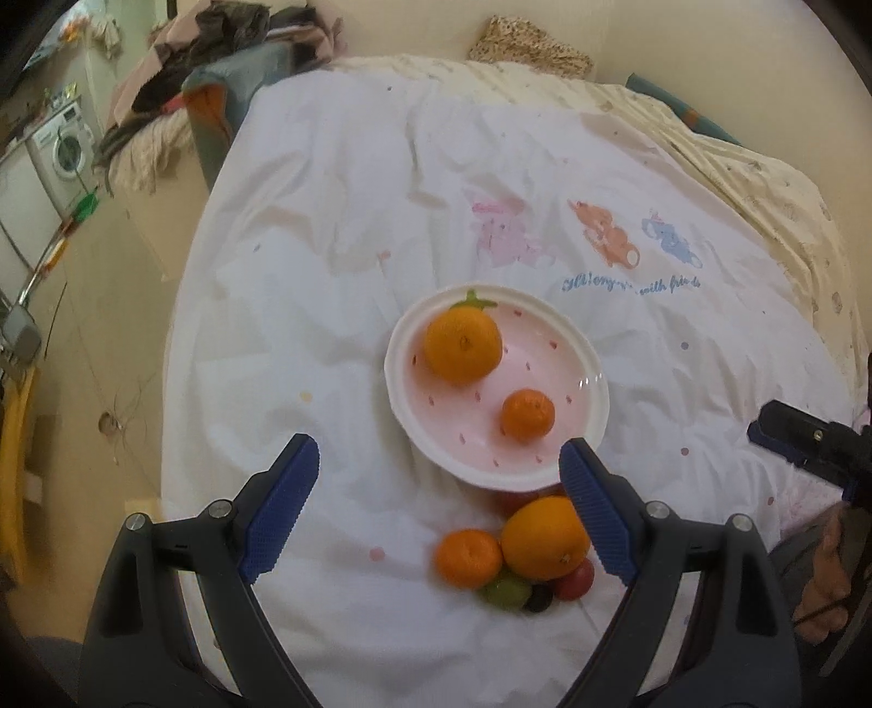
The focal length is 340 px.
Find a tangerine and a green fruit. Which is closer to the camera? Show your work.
Tangerine: pixel (461, 342), depth ≈ 25.4 cm
Green fruit: pixel (507, 591), depth ≈ 18.1 cm
Depths: 18.1 < 25.4
Answer: green fruit
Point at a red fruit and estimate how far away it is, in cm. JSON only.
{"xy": [573, 586], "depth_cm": 18.1}
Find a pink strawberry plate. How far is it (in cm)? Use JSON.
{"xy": [452, 423], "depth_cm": 26.6}
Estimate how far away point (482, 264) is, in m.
0.362
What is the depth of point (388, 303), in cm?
30.8
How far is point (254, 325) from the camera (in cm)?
25.8
